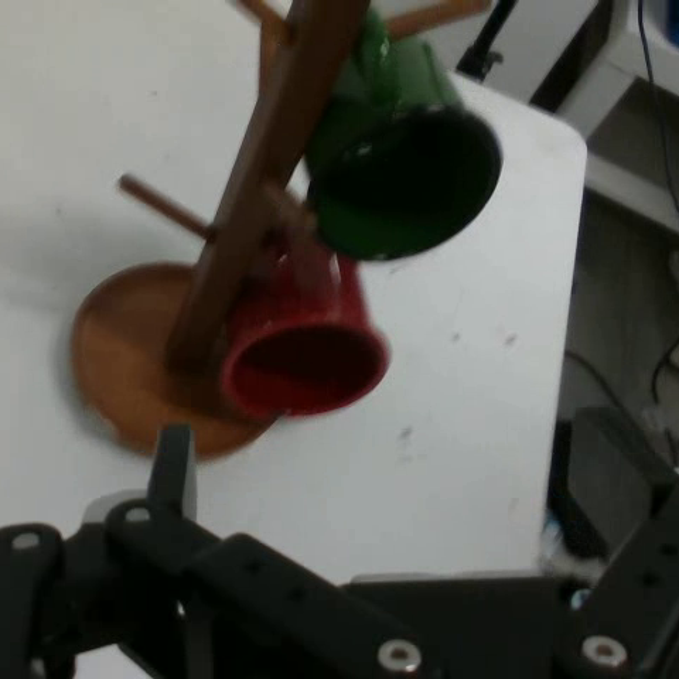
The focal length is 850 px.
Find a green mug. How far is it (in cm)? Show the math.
Pixel: (403, 163)
Endpoints: (322, 116), (492, 195)
Span in pixels = √((492 − 322)² + (195 − 116)²) = 187 px
True span ≈ 8.0 cm
Distance = focal length × true span ÷ span in pixels = 850 × 8.0 ÷ 187 = 36.4 cm
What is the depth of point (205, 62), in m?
0.725
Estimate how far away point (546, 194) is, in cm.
75.5
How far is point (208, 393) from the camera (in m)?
0.526
